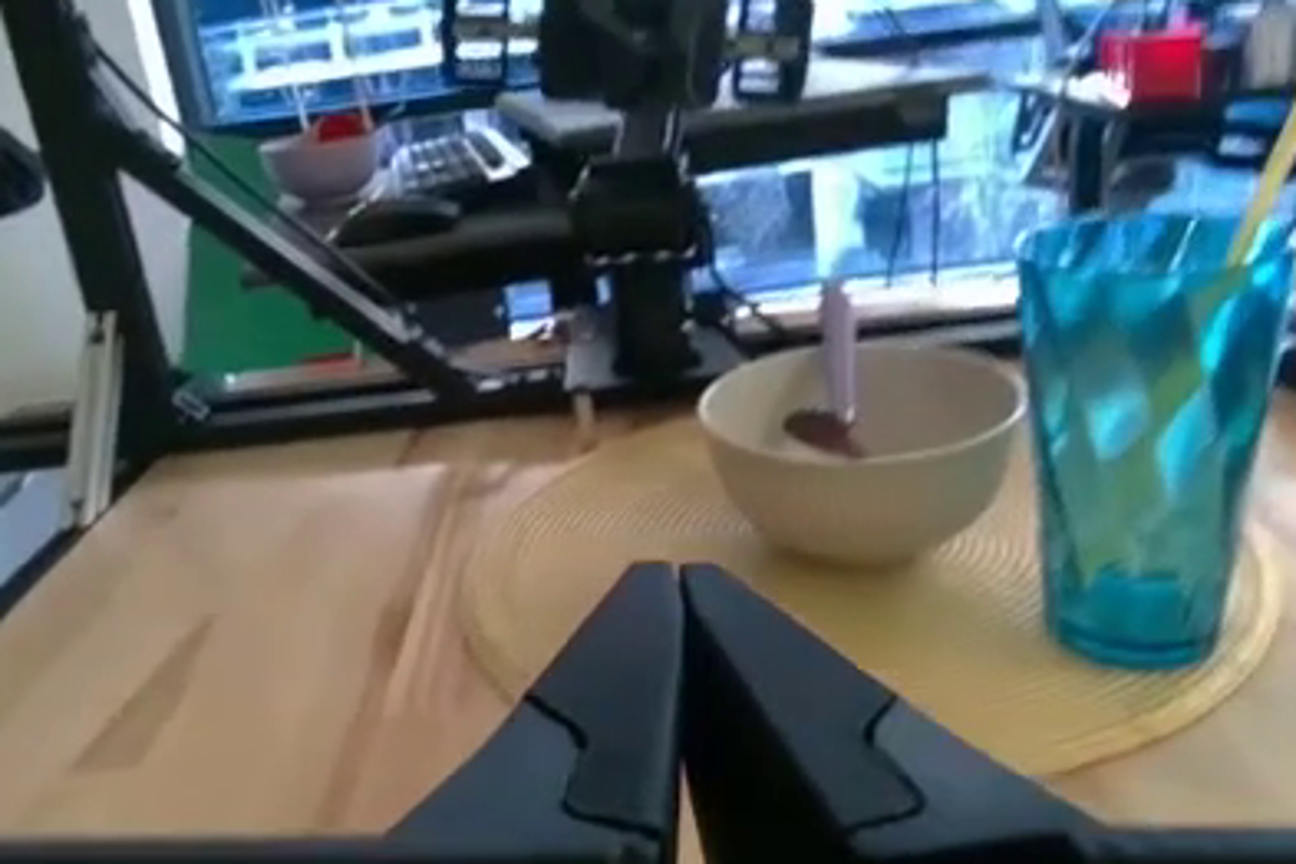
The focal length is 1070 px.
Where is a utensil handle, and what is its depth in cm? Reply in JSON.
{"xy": [839, 364], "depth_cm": 54.1}
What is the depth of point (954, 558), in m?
0.494
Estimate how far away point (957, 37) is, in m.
3.435
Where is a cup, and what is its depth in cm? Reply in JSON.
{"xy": [1152, 453], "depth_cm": 36.3}
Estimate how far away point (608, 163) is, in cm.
69.3
